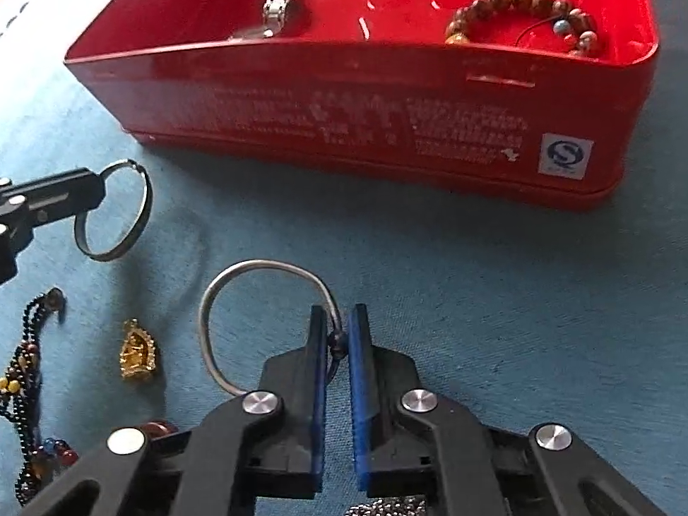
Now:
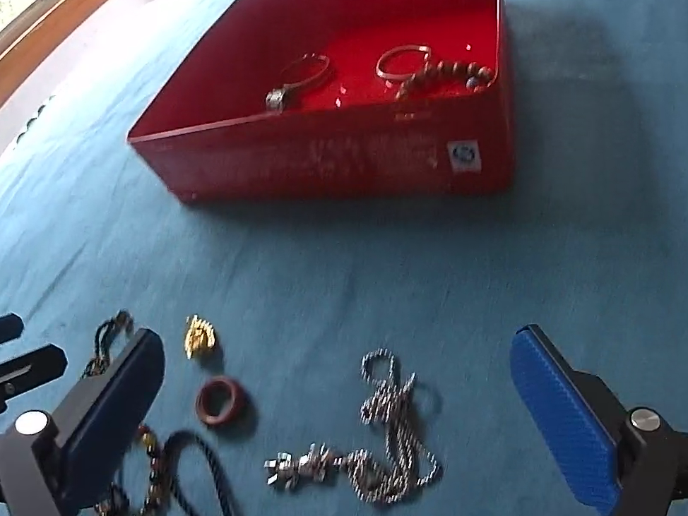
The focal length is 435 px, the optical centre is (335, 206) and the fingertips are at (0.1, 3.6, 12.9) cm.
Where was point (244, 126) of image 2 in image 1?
[218, 52]
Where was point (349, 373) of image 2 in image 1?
[335, 458]
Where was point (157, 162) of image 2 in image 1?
[101, 91]
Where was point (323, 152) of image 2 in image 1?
[333, 108]
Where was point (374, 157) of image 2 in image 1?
[416, 128]
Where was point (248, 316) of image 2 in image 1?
[203, 336]
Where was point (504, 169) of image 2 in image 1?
[614, 182]
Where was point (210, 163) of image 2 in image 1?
[169, 99]
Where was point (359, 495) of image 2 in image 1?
out of view
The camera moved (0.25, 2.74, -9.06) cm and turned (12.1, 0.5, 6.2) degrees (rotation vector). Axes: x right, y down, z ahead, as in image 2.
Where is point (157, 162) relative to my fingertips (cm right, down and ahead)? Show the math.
Match in image 1: (101, 91)
Lens distortion: too large to triangulate
Depth ≈ 28.5 cm
Right of the camera ≈ -12.4 cm
Down from the camera ≈ -3.1 cm
Offset = (right, down, depth) - fingertips = (-12.4, -3.1, 28.5) - (0.1, 3.6, 12.9) = (-12.5, -6.7, 15.6) cm
Is that point where the fingertips would close? no
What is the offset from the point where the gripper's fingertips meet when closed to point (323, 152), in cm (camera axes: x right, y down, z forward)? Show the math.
Match in image 1: (333, 108)
Lens distortion: small
Corrected for the turn = (333, 108) rotated by (-12.1, -0.5, -6.2) degrees = (324, 202)
Parallax in y = 202 - 152 = 50 px
Pixels from centre = 202 - 206 = -4 px
Depth = (focal length · move down - pixels from centre · move ahead) / parallax = (435 · 2.74 - (-4) · (-9.06)) / 50 = (1191.9 - 36.24) / 50 = 1155.66 / 50 = 23.1 cm
Right of the camera = (x - centre x) · depth / focal length = (323 - 335) · 23.1 / 435 = -0.6 cm
Down from the camera = (y - centre y) · depth / focal length = (152 - 206) · 23.1 / 435 = -2.9 cm
Offset = (right, down, depth) - fingertips = (-0.6, -2.9, 23.1) - (0.1, 3.6, 12.9) = (-0.7, -6.5, 10.2) cm
Is that point where the fingertips would close? no
